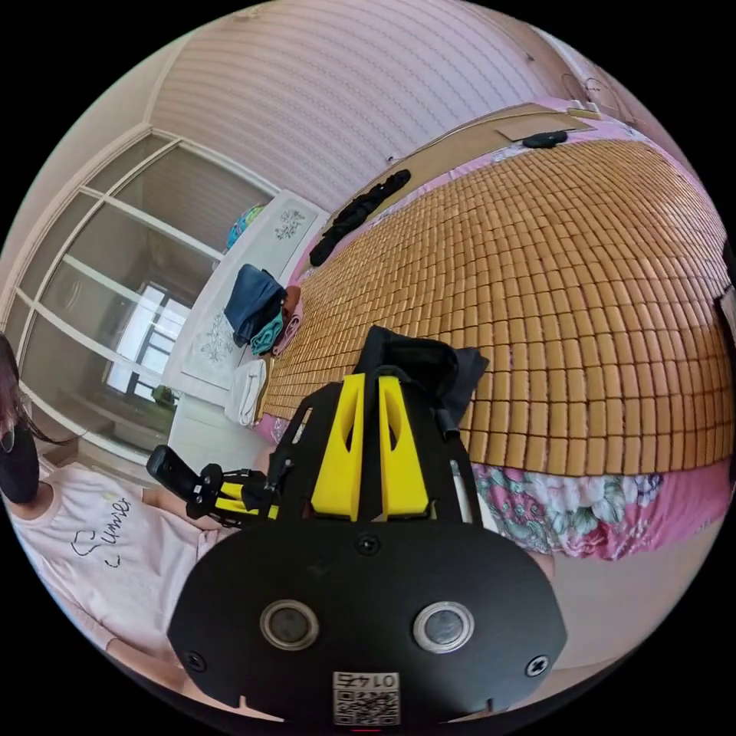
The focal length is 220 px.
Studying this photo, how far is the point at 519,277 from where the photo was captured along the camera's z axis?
257 millimetres

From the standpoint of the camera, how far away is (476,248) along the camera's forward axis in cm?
34.0

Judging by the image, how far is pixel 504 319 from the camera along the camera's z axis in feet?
0.845

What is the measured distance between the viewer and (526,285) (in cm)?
24.5

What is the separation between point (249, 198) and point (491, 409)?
2.327 metres

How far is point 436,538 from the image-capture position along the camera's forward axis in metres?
0.044

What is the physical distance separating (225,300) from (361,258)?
947 millimetres

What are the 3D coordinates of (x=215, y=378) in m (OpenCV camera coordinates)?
(-0.854, 0.019, 1.063)

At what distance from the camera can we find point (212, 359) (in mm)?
1062

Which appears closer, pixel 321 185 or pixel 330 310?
pixel 330 310

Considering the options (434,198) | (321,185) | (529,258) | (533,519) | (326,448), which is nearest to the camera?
(326,448)

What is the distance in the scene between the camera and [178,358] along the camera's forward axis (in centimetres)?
94.4

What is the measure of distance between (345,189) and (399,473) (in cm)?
201.9

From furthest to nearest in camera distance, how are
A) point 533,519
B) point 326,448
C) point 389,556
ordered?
point 533,519 > point 326,448 > point 389,556

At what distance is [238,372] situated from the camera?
0.934 metres

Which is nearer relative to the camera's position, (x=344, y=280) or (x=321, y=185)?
(x=344, y=280)

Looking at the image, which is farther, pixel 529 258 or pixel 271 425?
pixel 271 425

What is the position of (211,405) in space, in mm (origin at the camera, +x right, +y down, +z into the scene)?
(-913, 184, 1092)

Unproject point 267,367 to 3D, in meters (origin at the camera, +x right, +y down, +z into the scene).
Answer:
(-0.433, -0.033, 0.905)

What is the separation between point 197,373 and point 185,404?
208mm

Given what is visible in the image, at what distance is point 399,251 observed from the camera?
0.533 meters

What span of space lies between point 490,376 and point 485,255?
236 millimetres

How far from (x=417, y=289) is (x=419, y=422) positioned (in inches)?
16.08
